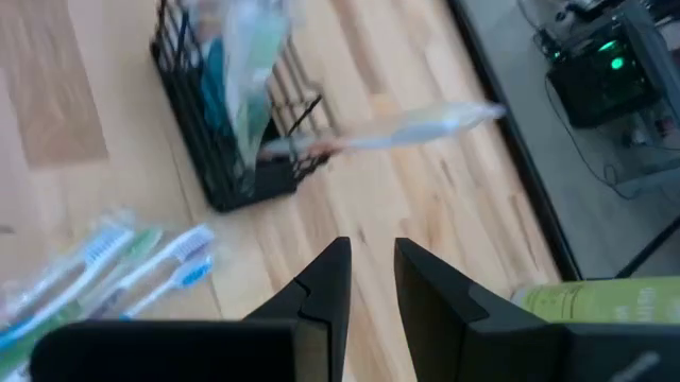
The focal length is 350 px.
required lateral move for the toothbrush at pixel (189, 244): left
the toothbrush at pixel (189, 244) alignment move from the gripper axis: left by 121 millimetres, down by 69 millimetres
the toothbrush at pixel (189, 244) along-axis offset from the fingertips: 127 millimetres
